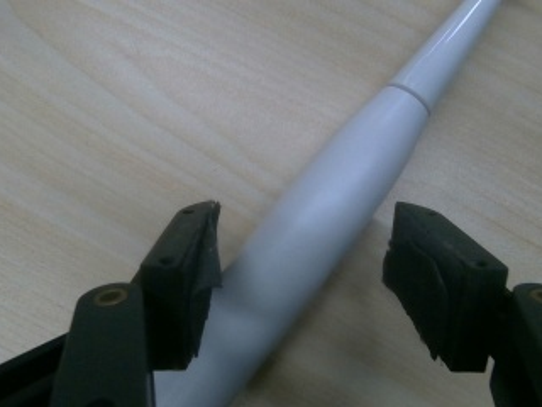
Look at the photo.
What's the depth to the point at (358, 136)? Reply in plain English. The camera sees the point at (358, 136) at a depth of 11.6 centimetres.
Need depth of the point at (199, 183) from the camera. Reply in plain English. The picture puts the point at (199, 183) at a depth of 12.5 centimetres.
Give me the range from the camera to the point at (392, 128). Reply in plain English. From the lens, the point at (392, 128) is about 11.6 centimetres away.
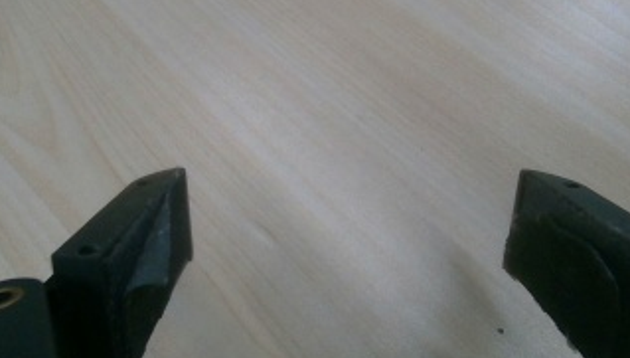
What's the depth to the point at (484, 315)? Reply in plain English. The camera sees the point at (484, 315) at a depth of 11.5 centimetres.
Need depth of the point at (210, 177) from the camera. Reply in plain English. The picture puts the point at (210, 177) at a depth of 13.4 centimetres.
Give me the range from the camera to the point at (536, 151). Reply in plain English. From the lens, the point at (536, 151) is about 13.6 centimetres away.
